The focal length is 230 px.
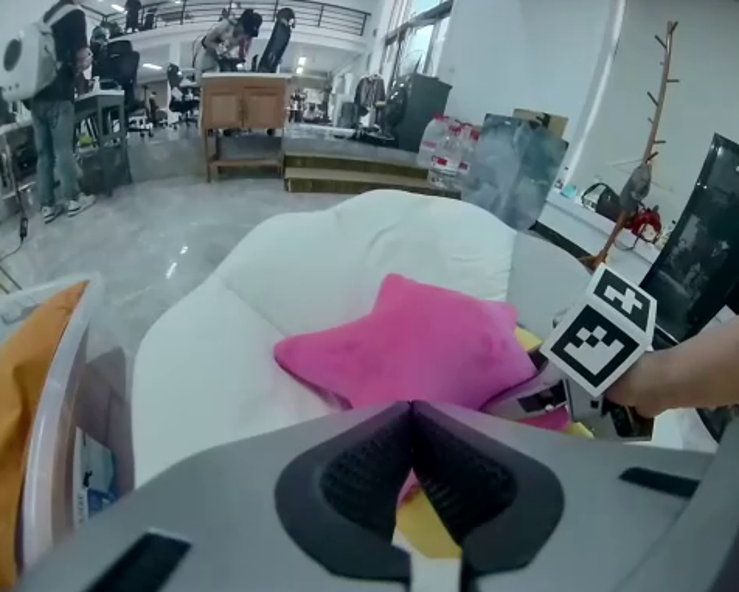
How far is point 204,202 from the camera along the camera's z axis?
48.38 inches

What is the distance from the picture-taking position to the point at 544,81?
1231 mm

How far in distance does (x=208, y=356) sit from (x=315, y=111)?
8482mm

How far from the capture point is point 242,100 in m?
1.217

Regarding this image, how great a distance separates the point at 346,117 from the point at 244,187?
6.087 metres

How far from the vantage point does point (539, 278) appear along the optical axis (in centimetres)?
47.5

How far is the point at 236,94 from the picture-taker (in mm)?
1176

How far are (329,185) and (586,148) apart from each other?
6.806 feet

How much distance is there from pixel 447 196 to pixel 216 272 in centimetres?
197.3

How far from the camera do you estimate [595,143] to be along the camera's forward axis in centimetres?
110.1

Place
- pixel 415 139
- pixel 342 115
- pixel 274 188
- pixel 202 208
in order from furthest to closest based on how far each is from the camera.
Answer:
pixel 342 115
pixel 415 139
pixel 274 188
pixel 202 208

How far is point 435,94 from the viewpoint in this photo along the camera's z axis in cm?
198.1

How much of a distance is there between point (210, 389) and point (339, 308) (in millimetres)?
205

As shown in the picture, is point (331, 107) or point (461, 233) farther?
point (331, 107)

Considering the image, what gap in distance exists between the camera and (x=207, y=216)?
109.2cm

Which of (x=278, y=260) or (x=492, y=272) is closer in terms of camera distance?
(x=278, y=260)

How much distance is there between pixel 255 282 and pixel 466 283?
39.7cm

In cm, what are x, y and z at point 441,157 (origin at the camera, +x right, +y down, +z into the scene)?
(58.7, -118.3, 173.4)

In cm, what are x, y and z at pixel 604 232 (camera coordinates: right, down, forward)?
(165.2, -43.8, 112.7)

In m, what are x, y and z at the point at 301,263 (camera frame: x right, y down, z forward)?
(-0.113, -0.053, 0.387)

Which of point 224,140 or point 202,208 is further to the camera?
point 224,140

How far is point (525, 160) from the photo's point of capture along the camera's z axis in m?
1.234

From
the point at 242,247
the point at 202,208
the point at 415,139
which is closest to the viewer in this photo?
the point at 242,247
